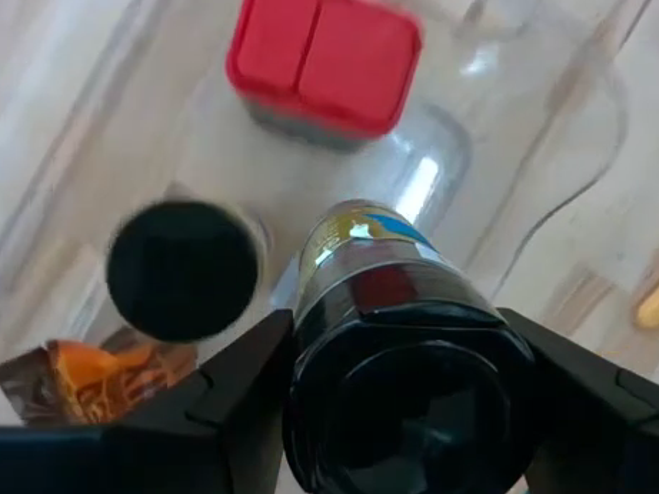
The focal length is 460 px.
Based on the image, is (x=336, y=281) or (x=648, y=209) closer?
(x=336, y=281)

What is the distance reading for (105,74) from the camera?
0.241 m

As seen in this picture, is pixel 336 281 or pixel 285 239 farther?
pixel 285 239

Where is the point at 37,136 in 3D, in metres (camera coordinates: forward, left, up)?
(0.242, 0.148, 0.056)

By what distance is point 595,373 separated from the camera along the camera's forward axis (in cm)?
7.0

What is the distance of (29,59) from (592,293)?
33.5 centimetres

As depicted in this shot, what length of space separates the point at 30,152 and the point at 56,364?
13.7 centimetres

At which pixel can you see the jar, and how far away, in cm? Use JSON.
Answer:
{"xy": [365, 257], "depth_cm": 10.1}

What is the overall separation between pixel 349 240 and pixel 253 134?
5.94 inches

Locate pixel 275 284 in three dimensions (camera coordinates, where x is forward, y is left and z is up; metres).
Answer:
(0.258, 0.030, -0.021)

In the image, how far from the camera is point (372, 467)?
0.249 feet

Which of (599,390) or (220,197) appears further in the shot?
(220,197)

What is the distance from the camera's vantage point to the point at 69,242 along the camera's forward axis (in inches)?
9.81

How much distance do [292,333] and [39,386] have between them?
4.05 inches

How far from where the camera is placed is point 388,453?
0.076 m

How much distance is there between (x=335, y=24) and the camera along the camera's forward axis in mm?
164

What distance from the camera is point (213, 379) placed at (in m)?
0.072

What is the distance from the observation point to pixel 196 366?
259mm
